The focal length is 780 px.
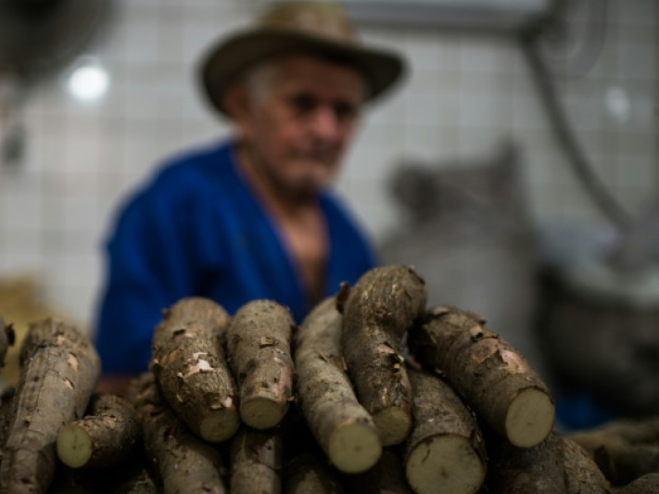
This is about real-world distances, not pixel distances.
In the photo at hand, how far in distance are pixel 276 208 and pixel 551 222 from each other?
1508 millimetres

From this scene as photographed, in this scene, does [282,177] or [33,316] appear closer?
[282,177]

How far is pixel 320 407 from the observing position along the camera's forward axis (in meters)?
0.85

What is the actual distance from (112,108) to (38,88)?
338mm

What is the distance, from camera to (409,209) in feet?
12.0

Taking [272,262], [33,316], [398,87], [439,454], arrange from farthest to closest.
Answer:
1. [398,87]
2. [33,316]
3. [272,262]
4. [439,454]

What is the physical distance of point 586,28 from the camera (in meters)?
3.94

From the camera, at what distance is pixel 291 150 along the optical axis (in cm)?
248

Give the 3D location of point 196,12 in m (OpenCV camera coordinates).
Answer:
(-0.62, -1.10, 3.64)

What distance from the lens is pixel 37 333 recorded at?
41.1 inches

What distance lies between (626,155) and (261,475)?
367 cm

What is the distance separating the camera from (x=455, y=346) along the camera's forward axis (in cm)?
98

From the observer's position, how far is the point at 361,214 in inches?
148

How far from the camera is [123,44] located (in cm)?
355

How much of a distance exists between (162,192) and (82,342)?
4.64ft

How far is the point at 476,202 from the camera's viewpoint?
3.37m

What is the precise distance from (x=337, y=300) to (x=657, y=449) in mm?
594

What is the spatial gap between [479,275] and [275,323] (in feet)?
7.10

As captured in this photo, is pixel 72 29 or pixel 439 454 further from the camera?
pixel 72 29

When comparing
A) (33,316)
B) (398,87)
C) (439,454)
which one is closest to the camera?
(439,454)

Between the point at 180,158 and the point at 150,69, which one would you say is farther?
the point at 150,69

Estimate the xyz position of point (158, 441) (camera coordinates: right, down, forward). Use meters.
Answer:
(-0.21, 0.23, 0.93)

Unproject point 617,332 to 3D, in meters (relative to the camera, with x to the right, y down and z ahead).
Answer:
(1.05, 0.31, 2.91)
